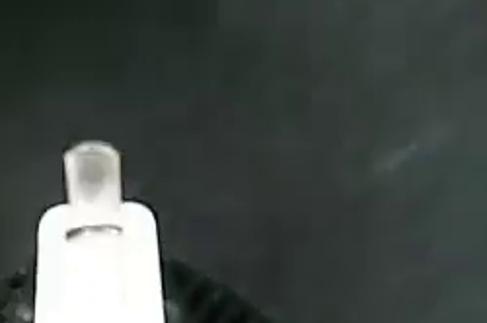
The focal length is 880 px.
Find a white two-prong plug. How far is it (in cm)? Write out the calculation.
Pixel: (92, 259)
Edge pixels: (36, 302), (162, 302)
Size in the image = 162 - 36 = 126 px
Actual size ≈ 1.6 cm
Distance = focal length × actual size / size in the image = 880 × 1.6 / 126 = 11.2 cm
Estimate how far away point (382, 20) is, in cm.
14.9
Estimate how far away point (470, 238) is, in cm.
17.4
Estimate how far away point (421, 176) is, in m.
0.165
